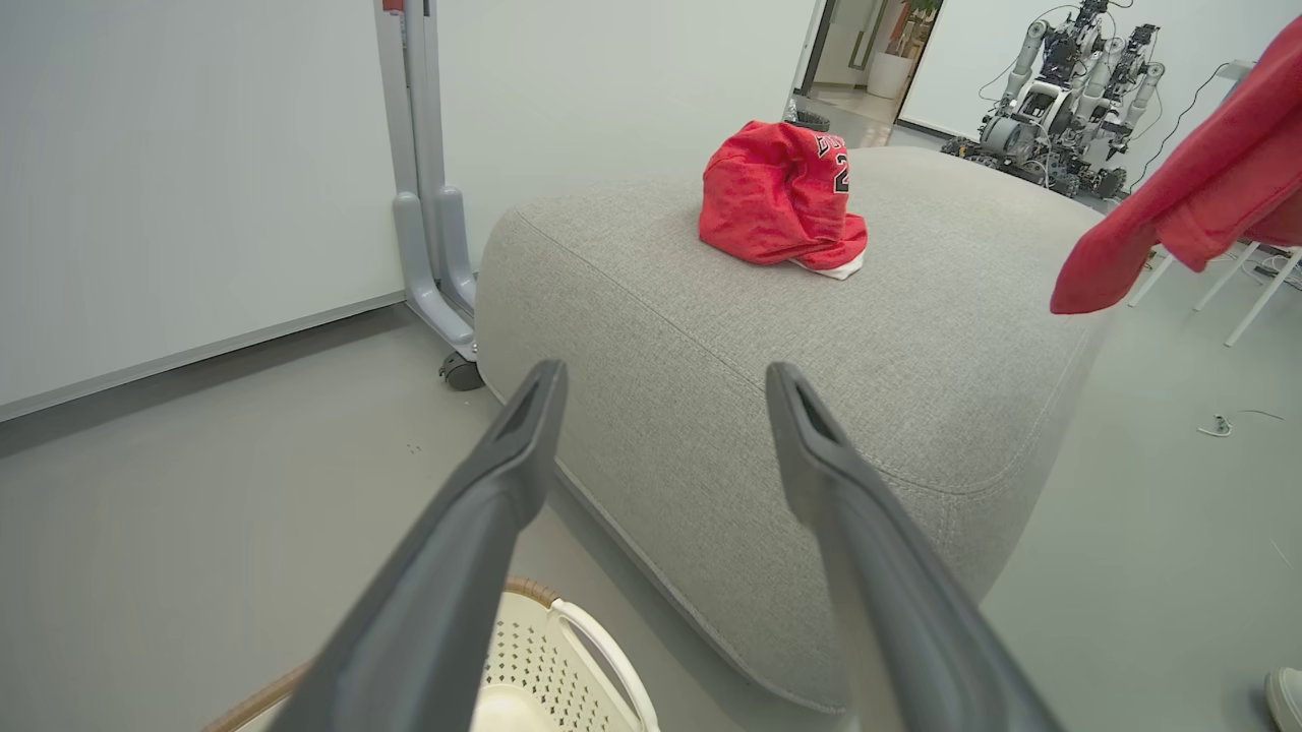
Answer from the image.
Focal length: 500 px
Q: Can I get the width of the red garment located at column 775, row 220? In centimeters, please.
A: Approximately 11.7 centimeters.
